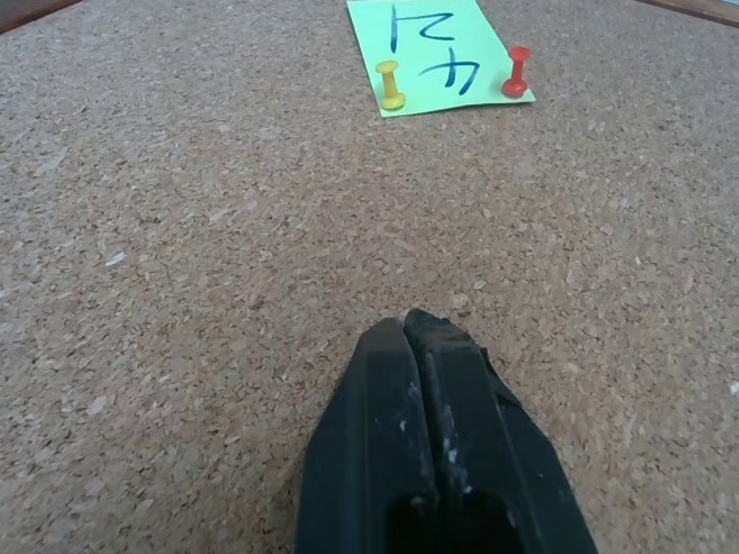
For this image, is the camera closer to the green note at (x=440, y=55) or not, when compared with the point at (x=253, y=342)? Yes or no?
No.

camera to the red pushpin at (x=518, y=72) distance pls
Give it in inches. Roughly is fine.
That's 6 inches.

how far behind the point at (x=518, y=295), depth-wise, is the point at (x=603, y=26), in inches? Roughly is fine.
By about 4 inches.

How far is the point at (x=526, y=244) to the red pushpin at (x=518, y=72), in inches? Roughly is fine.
roughly 3 inches

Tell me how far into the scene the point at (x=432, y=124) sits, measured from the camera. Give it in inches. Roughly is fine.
Close to 6 inches.

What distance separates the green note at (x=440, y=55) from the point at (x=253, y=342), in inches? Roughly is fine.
Somewhere around 5 inches.

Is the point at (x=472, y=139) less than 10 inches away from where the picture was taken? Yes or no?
Yes.

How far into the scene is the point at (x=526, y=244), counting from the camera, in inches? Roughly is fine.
The point at (x=526, y=244) sits about 5 inches away.

